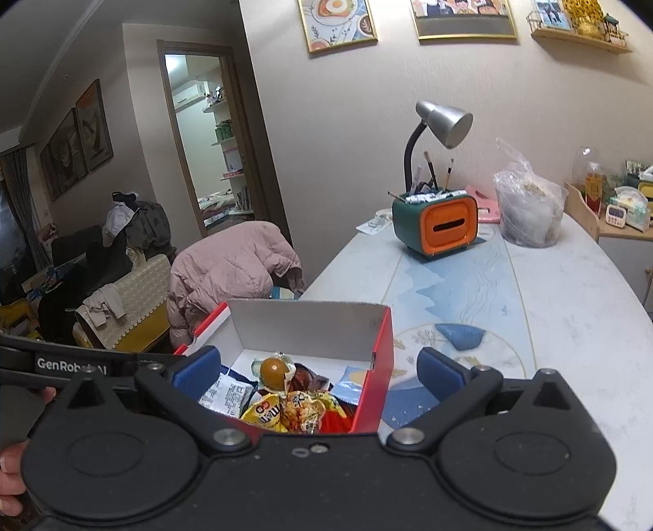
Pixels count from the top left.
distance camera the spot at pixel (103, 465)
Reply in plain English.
Somewhere near 0.038 meters.

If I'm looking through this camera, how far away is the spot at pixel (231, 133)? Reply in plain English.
The depth is 2.764 meters.

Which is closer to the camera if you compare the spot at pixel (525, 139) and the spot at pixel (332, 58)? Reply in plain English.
Should be the spot at pixel (525, 139).

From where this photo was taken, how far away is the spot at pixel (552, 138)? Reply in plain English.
Looks like 0.785 meters.

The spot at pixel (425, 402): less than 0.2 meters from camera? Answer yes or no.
no

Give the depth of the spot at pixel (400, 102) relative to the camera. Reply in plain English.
Estimated at 0.985 meters.

